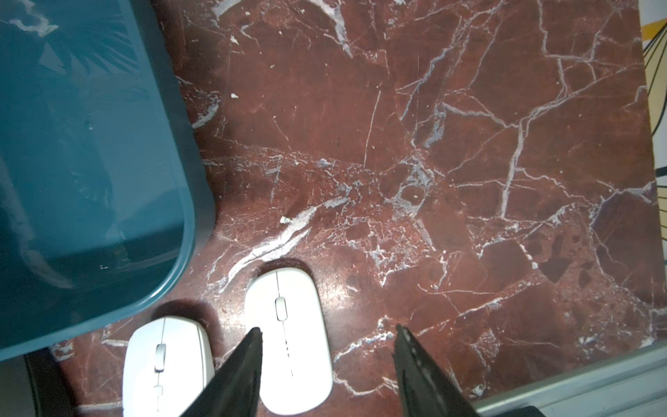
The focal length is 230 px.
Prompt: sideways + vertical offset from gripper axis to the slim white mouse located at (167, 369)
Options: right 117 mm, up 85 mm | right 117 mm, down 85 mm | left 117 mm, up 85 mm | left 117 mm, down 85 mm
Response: left 117 mm, down 85 mm

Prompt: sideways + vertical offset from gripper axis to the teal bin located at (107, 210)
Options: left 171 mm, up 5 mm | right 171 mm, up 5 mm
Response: left 171 mm, up 5 mm

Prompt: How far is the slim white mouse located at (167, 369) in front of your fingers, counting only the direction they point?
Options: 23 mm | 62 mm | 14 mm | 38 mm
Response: 38 mm

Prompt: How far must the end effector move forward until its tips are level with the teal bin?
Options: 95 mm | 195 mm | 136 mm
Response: 95 mm

